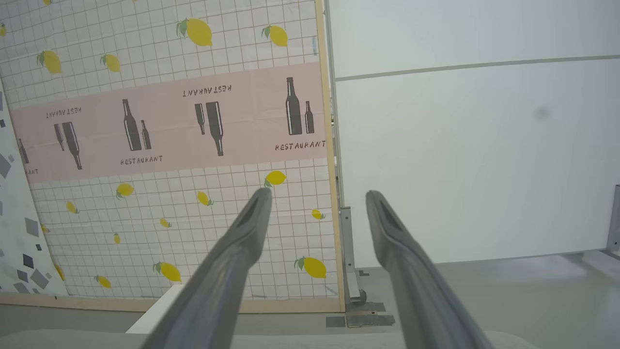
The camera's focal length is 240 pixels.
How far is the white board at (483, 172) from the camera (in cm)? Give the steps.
Actual size ≈ 78.6 cm
Edge pixels: (476, 68), (489, 258)
Apparent size = √((489 − 476)² + (258 − 68)²) = 190 px
Distance = focal length × actual size / apparent size = 240 × 78.6 / 190 = 99.3 cm
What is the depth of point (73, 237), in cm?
97.8
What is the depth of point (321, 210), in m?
0.847
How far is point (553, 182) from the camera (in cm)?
93.0
